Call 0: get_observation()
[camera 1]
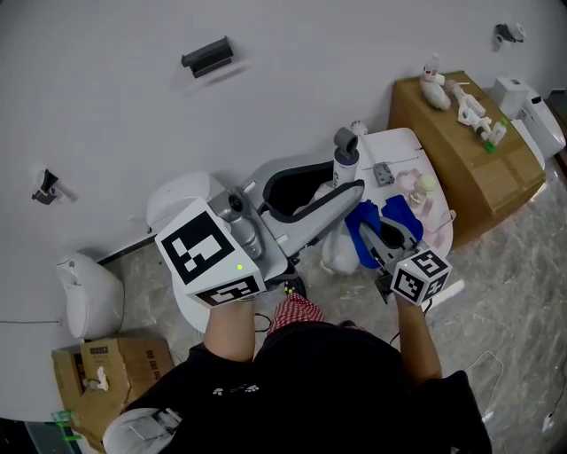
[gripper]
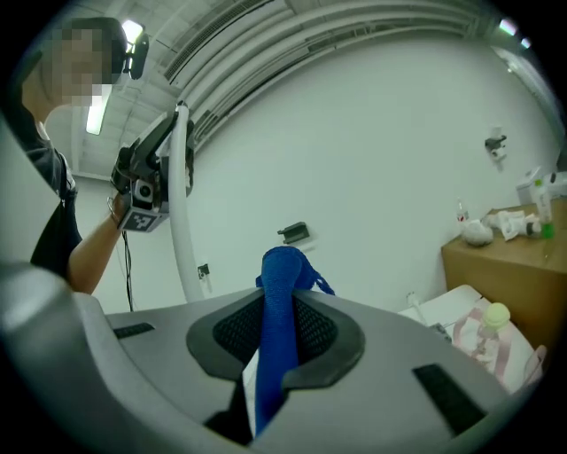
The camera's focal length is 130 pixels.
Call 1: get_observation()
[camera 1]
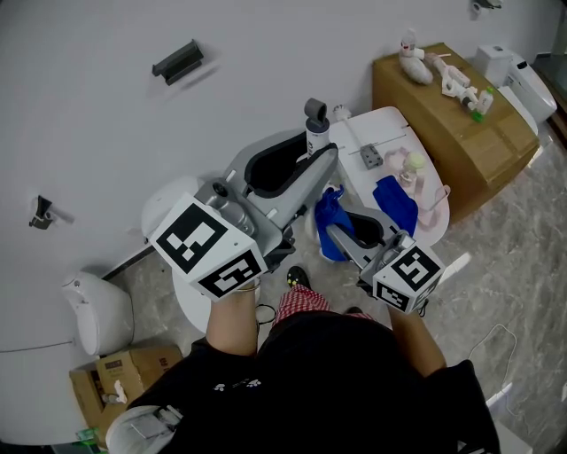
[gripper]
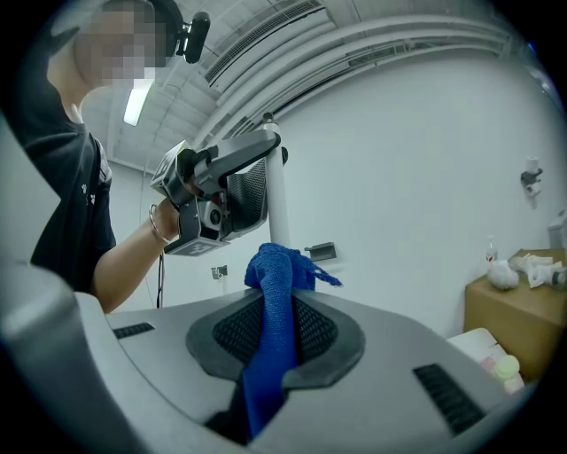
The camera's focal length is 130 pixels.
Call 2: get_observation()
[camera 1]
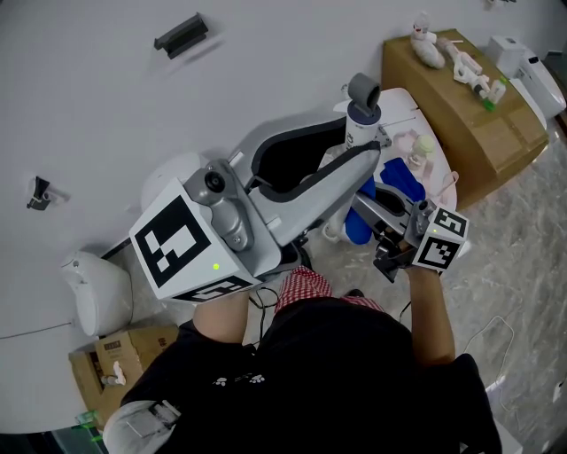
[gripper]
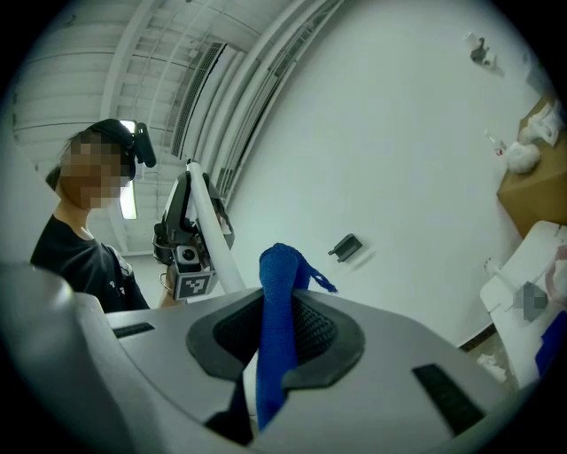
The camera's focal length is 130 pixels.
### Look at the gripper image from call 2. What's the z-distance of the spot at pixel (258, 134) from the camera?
Around 146.9 cm

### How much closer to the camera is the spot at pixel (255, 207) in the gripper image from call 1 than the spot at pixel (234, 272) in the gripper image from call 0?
99.6 cm

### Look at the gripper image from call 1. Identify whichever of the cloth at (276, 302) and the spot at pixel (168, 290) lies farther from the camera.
The spot at pixel (168, 290)

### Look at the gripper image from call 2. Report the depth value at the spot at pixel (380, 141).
Around 62.0 cm

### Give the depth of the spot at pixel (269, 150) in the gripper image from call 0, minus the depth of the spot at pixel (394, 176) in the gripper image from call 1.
38.8 cm

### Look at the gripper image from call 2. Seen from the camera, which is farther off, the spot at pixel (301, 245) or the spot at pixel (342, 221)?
The spot at pixel (301, 245)

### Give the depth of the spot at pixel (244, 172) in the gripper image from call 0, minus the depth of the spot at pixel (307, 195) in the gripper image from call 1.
16.2 cm

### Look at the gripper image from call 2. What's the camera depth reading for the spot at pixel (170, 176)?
Around 147.3 cm

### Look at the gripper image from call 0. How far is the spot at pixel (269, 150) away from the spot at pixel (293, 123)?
Around 30.8 cm

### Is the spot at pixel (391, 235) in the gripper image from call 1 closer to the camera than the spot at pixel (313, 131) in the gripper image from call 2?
Yes

